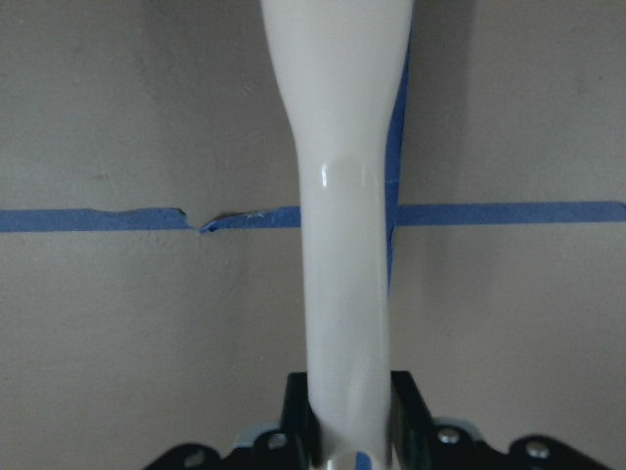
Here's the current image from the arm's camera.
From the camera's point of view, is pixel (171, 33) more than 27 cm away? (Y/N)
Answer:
N
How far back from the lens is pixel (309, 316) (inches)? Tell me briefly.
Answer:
Relative to the camera, pixel (309, 316) sits at a depth of 5.3 in.
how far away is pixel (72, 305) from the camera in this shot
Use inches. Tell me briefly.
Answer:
Seen from the camera, pixel (72, 305) lies at a depth of 8.1 in.
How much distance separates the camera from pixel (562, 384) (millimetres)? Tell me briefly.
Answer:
Pixel (562, 384) is at a depth of 242 mm.
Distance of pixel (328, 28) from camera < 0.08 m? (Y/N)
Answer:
N
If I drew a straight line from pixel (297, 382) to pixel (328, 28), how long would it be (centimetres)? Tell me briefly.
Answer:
Taking depth into account, pixel (297, 382) and pixel (328, 28) are 10.6 cm apart.
